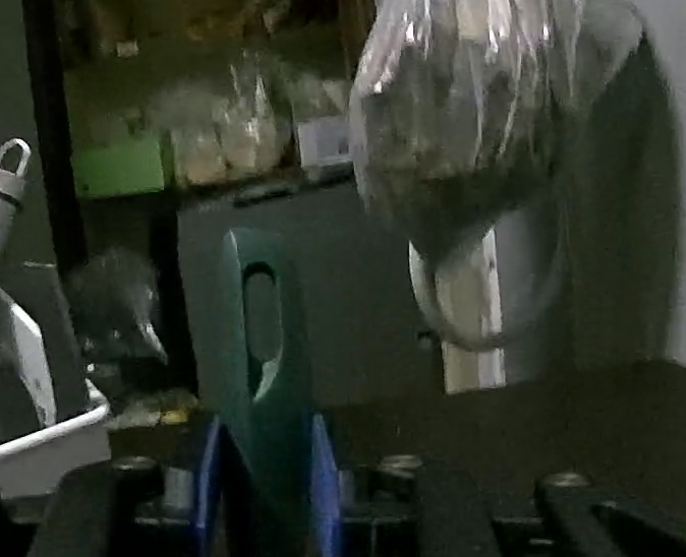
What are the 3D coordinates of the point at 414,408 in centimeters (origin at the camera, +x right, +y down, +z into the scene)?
(5.3, 9.5, 54.7)

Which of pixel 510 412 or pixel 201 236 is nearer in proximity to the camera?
pixel 510 412

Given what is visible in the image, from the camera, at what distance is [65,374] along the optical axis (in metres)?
0.197

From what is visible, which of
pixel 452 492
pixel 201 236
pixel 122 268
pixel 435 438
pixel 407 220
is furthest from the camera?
pixel 122 268

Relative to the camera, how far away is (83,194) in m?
1.931

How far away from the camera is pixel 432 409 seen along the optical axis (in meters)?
0.538

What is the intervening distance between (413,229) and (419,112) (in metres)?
0.088

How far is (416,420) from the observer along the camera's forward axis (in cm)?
52.4

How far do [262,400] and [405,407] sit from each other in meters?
0.443

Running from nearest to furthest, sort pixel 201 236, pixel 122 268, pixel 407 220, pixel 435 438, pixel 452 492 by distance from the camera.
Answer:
pixel 452 492 < pixel 435 438 < pixel 407 220 < pixel 201 236 < pixel 122 268

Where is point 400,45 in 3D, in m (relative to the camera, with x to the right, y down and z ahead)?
(0.040, -0.156, 0.492)

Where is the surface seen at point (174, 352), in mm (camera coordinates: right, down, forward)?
(-397, 176, 1756)

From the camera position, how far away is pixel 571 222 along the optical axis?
756 mm

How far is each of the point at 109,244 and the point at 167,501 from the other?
1993 millimetres

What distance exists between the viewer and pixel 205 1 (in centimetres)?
194.3

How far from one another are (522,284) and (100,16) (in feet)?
5.208

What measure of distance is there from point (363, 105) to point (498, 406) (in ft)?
0.758

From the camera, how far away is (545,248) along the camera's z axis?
0.748 m

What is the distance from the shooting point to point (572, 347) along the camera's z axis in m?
0.777

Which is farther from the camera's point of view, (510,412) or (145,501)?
(510,412)

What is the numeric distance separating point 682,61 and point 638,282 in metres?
0.209

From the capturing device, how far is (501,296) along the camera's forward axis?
80.6 cm

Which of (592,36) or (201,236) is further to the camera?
(201,236)
